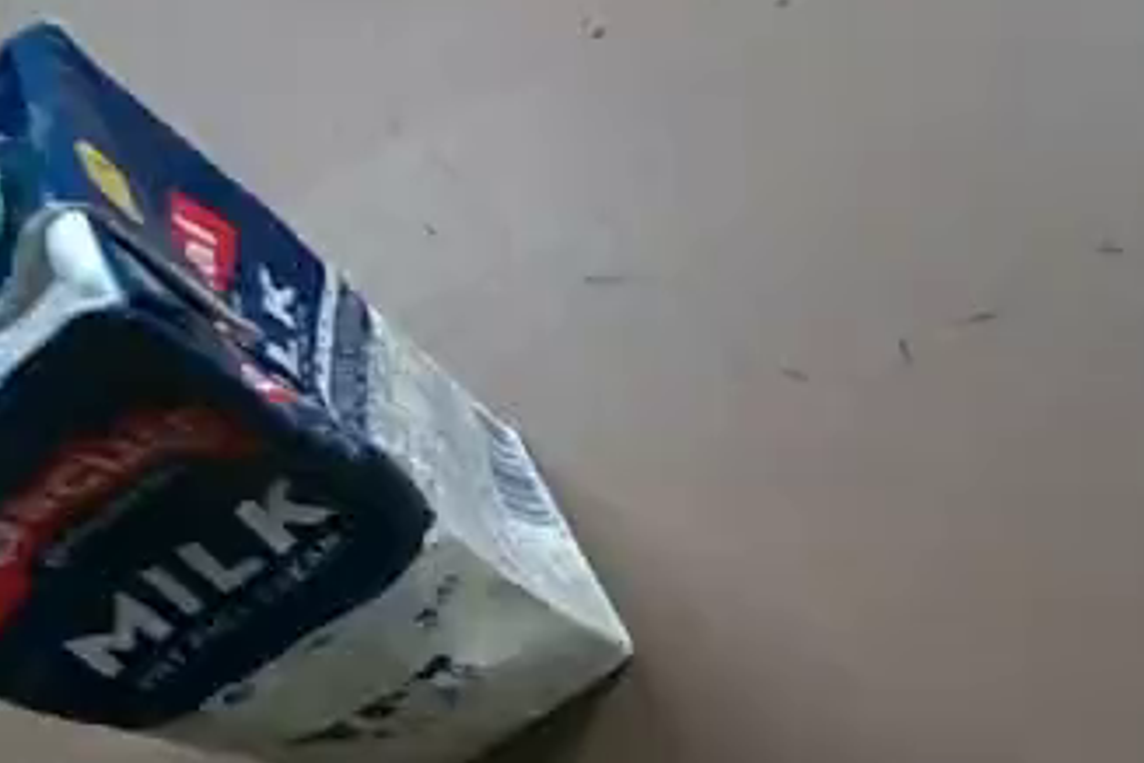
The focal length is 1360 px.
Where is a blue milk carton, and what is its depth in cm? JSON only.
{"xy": [54, 432], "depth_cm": 16.8}
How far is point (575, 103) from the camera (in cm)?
40.6
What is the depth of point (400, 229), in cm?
40.4
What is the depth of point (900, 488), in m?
0.325
